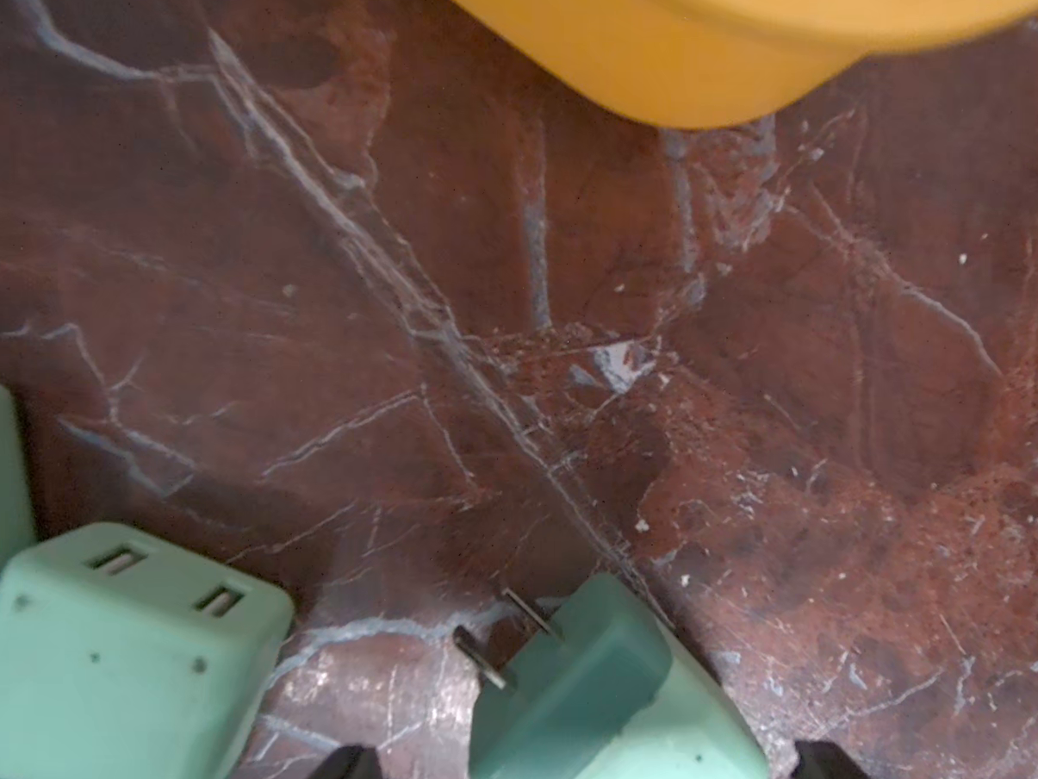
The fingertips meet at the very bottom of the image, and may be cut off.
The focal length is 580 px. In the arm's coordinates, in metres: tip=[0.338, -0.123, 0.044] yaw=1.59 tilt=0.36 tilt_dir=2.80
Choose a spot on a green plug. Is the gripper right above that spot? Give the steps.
Green plug: at (614, 752)
Spot straight below the gripper: (579, 743)
Error right in the image: about 0.006 m
Error up in the image: about -0.002 m
Image right, in the arm's axes = (cos(yaw), sin(yaw)) = (cos(1.59), sin(1.59)) = (-0.019, 1.000)
Image up, in the arm's axes = (-sin(yaw), cos(yaw)) = (-1.000, -0.019)
Move = error right * image right + error up * image up = 0.006 * (-0.019, 1.000) + (-0.002) * (-1.000, -0.019) = (0.002, 0.006) m
Target = tip + move = (0.338, -0.123) + (0.002, 0.006) = (0.340, -0.117) m
Length of the move = sqrt(0.002^2 + 0.006^2) = 0.006 m
Lined up (within 0.02 m)? 0.006 < 0.02, so yes
